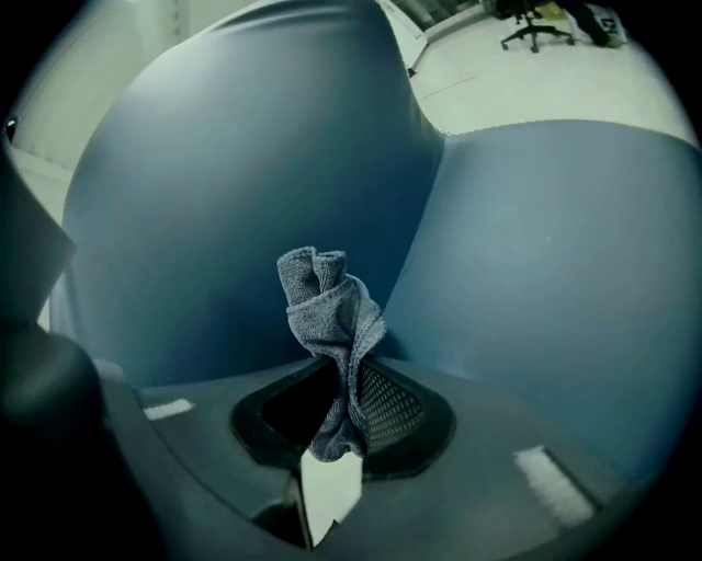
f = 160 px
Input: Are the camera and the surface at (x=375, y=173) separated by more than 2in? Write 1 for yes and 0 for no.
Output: 1
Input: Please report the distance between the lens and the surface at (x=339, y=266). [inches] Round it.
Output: About 4in
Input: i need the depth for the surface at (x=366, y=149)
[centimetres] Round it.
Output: About 12cm
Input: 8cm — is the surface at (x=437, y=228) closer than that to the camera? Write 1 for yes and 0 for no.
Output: 0
